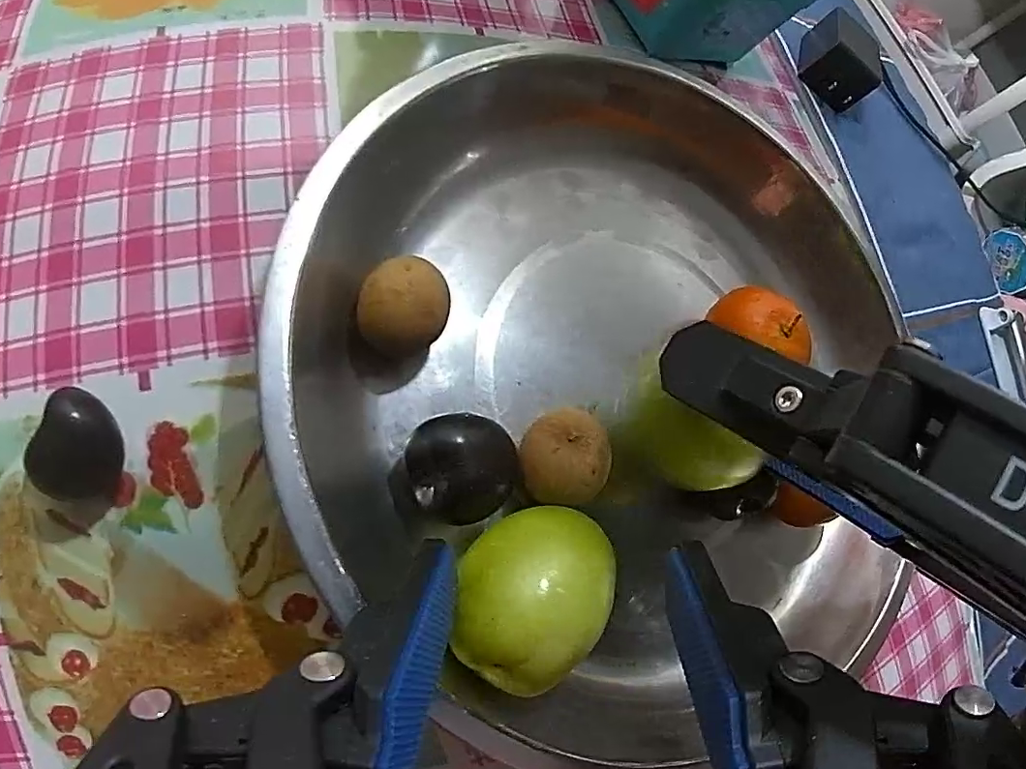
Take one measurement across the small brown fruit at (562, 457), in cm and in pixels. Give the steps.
Physical size: about 2.3 cm
Opposite edges: (520, 457), (611, 457)
Apparent size = 611 - 520 = 91 px
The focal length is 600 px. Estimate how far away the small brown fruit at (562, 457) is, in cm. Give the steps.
Distance from the camera = focal length * physical size / apparent size = 600 * 2.3 / 91 = 15.2 cm
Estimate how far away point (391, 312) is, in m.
0.139
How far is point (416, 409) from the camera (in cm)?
15.7
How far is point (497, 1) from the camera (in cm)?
20.8
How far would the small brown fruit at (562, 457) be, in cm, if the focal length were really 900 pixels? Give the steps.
Distance from the camera = focal length * physical size / apparent size = 900 * 2.3 / 91 = 22.7 cm
